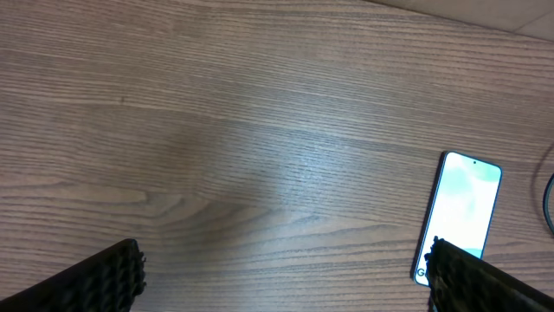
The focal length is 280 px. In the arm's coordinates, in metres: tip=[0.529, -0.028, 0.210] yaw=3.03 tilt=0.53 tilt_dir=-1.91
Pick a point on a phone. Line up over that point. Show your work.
Phone: pixel (466, 187)
Going straight down, the gripper lands at: (251, 197)
Error right in the image ≈ 0.249 m
Error up in the image ≈ 0.014 m
Image right, in the arm's axes = (cos(yaw), sin(yaw)) = (cos(3.03), sin(3.03)) = (-0.994, 0.111)
Image up, in the arm's axes = (-sin(yaw), cos(yaw)) = (-0.111, -0.994)
Move = error right × image right + error up × image up = 0.249 × (-0.994, 0.111) + 0.014 × (-0.111, -0.994) = (-0.249, 0.014) m
Goal = tip + move = (0.529, -0.028) + (-0.249, 0.014) = (0.280, -0.014) m
Distance to move = √((-0.249)² + 0.014²) = 0.249 m
Lined up before moving (within 0.02 m)? 0.249 ≥ 0.02, so no
